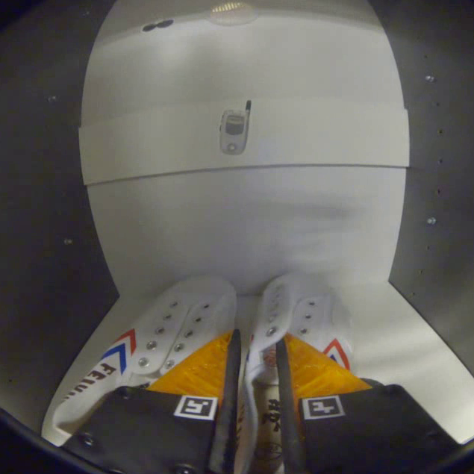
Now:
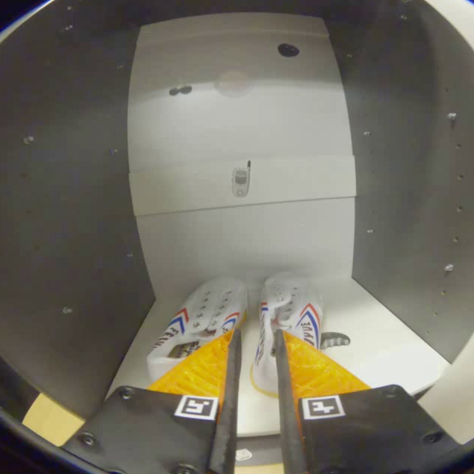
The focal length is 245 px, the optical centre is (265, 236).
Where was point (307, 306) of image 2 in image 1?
[332, 344]
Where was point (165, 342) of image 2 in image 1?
[88, 387]
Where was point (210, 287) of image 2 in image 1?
[182, 292]
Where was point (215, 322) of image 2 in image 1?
[172, 361]
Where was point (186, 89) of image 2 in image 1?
[166, 23]
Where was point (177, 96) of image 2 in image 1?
[152, 31]
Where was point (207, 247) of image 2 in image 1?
[182, 231]
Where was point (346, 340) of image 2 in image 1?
hidden
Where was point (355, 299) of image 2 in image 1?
[397, 321]
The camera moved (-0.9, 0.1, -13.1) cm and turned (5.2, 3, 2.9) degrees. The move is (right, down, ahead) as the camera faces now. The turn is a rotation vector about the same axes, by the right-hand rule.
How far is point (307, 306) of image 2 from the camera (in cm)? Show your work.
Match in image 1: (332, 344)
Lens distortion: too large to triangulate
Depth by eye ≈ 27.9 cm
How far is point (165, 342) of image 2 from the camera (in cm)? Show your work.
Match in image 1: (88, 387)
Lens distortion: too large to triangulate
Depth by eye ≈ 20.3 cm
